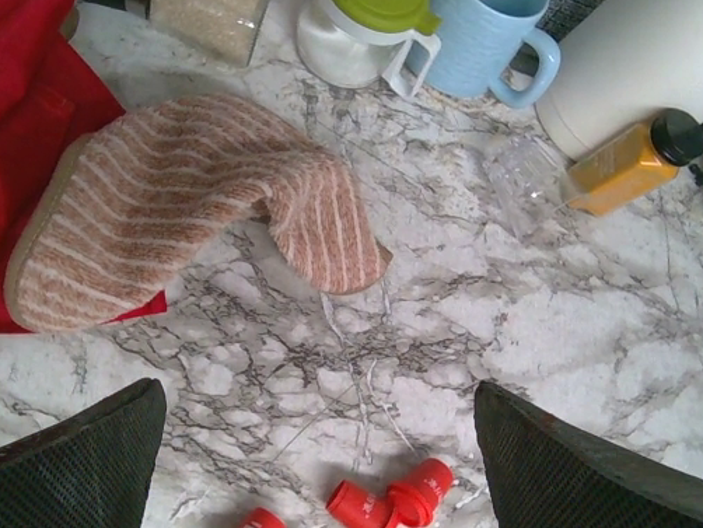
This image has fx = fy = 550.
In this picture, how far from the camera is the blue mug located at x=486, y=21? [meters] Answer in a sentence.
The estimated depth of the blue mug located at x=486, y=21 from the camera is 0.408 m.
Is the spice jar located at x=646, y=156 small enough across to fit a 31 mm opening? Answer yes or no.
No
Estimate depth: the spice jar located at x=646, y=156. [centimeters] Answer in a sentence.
From the lens, the spice jar located at x=646, y=156 is about 43.3 cm away.
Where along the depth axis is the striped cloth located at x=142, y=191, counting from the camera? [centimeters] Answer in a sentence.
Measured from the camera, the striped cloth located at x=142, y=191 is 32.1 cm away.
